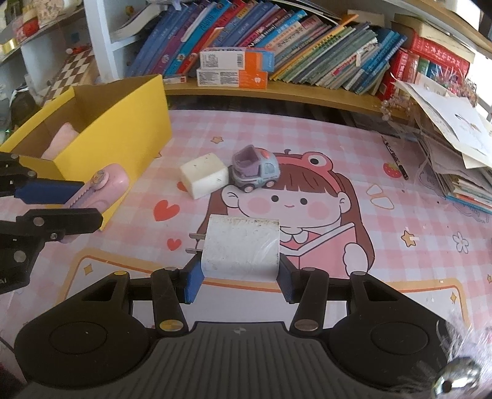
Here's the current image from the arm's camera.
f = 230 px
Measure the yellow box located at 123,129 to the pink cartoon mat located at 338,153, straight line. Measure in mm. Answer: 326
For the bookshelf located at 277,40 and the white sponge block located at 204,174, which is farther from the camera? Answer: bookshelf
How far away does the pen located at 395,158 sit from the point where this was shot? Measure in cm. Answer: 34.1
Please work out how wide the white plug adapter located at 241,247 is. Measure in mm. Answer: 47
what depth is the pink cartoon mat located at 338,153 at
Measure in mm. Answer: 349
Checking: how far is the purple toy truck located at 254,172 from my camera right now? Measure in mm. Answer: 276
